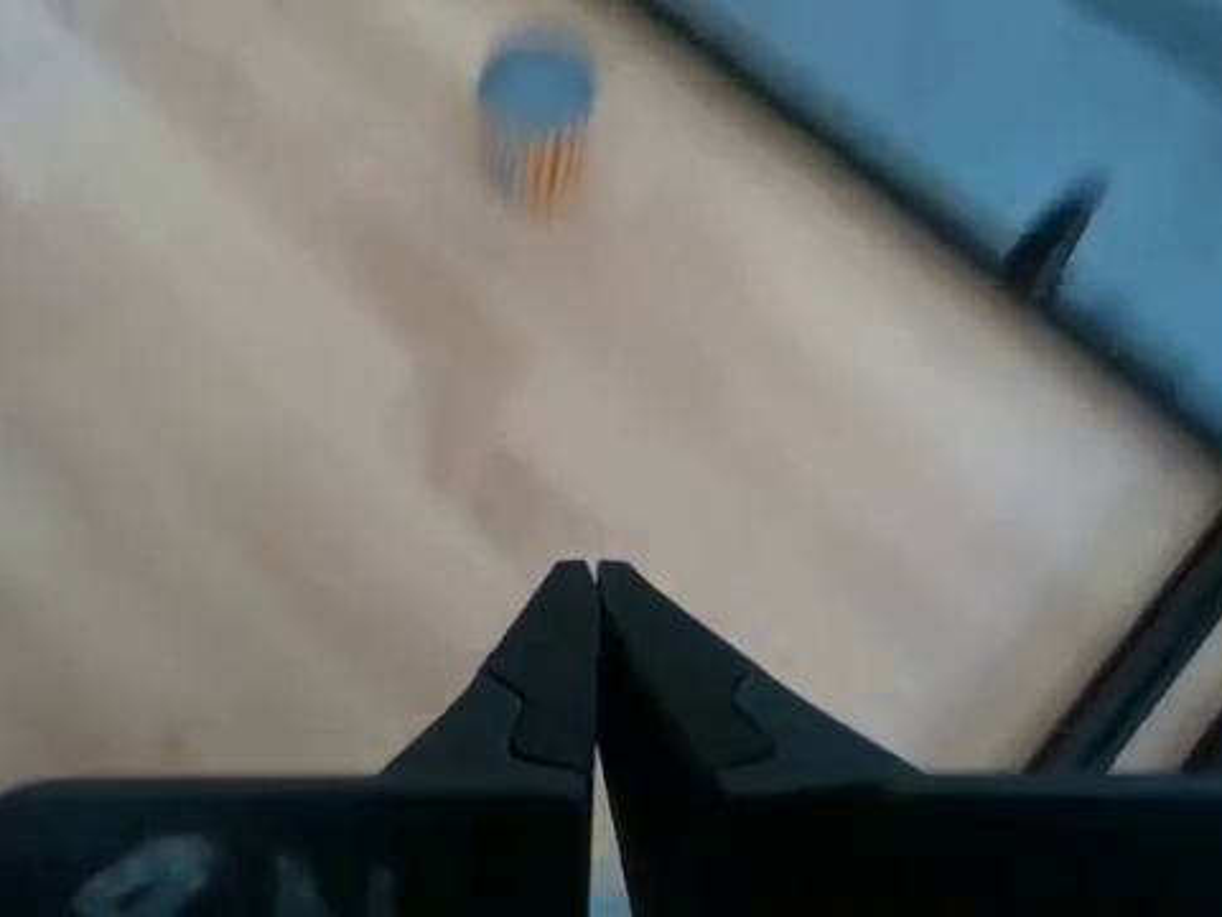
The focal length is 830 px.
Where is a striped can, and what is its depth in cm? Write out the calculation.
Position in the image: (538, 115)
Opposite edges: (478, 103), (586, 130)
Apparent size = sqrt((586 - 478)^2 + (130 - 103)^2) = 111 px
True size ≈ 5.9 cm
Distance = focal length * true size / apparent size = 830 * 5.9 / 111 = 44.1 cm
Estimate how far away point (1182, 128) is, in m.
0.48
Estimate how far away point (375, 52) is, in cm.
50.2
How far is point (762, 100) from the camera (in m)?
0.49
